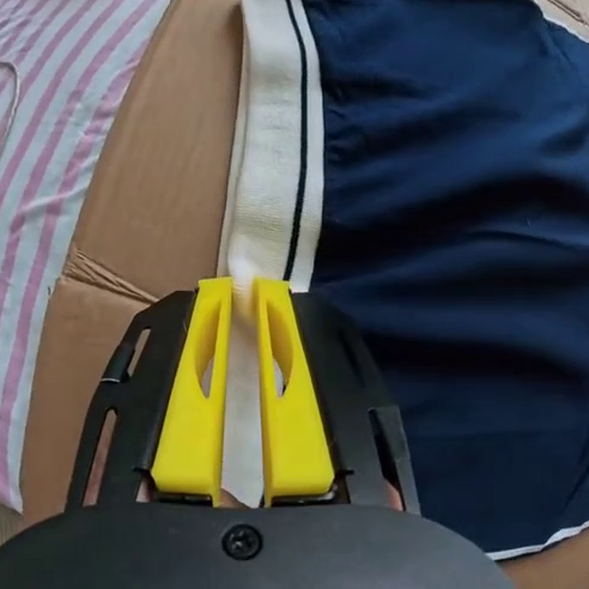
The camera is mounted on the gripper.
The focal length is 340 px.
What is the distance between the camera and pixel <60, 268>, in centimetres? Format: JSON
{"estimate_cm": 42.8}
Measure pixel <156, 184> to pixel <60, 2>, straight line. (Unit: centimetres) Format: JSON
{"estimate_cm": 57.0}
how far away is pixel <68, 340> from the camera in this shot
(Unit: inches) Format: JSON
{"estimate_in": 15.7}
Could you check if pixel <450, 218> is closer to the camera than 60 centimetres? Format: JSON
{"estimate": true}
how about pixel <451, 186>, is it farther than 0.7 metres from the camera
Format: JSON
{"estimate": false}
